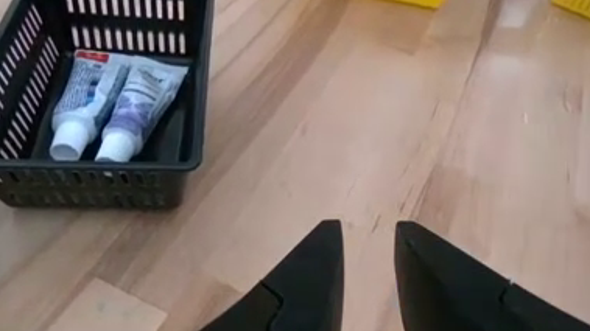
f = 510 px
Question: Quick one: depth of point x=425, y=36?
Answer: 42.2 cm

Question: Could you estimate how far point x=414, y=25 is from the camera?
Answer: 43.1 cm

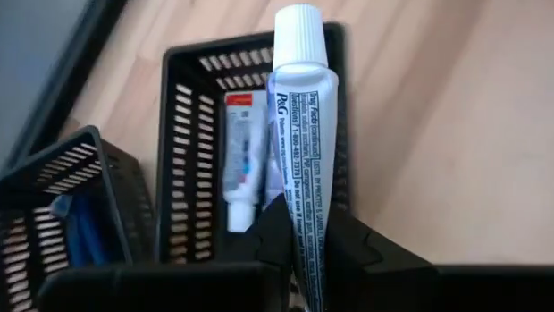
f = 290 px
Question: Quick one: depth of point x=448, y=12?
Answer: 19.4 cm

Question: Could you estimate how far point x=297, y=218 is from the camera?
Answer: 8.2 cm

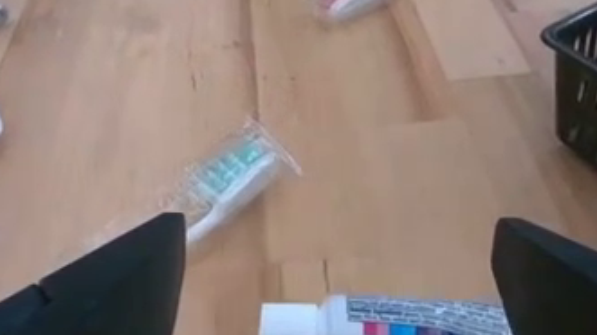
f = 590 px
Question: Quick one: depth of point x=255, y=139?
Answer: 24.3 cm

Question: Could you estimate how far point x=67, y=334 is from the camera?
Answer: 6.4 cm

